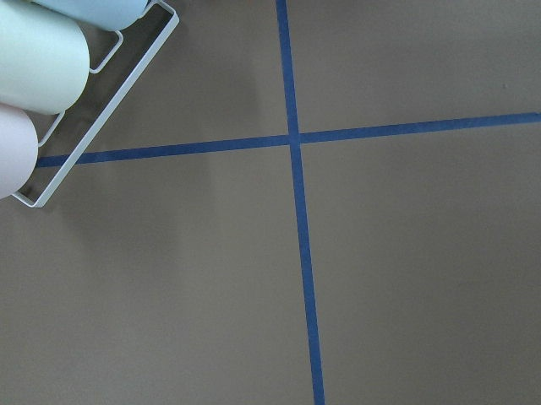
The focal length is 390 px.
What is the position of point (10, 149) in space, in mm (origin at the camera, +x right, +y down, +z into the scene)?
(-181, -38, 272)

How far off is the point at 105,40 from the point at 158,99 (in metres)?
0.075

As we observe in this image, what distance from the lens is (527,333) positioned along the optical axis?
0.369 meters

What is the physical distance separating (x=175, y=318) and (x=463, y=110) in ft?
1.104

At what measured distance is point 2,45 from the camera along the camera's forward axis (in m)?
0.239

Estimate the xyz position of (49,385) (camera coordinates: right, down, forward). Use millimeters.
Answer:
(-207, 169, 365)

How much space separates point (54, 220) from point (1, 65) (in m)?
0.165

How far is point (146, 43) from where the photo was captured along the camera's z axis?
14.62 inches

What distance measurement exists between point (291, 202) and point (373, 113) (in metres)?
0.115

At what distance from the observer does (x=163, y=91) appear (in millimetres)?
373

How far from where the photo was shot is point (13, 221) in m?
0.368

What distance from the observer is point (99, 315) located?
367 millimetres

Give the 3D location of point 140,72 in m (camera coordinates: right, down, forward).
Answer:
(-0.123, -0.125, 0.371)

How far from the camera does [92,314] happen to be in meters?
0.367

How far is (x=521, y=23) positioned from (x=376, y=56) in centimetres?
14.5

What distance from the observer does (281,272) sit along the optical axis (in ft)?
1.212

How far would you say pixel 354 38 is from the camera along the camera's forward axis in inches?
14.79

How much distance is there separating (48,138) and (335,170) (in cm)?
27.2
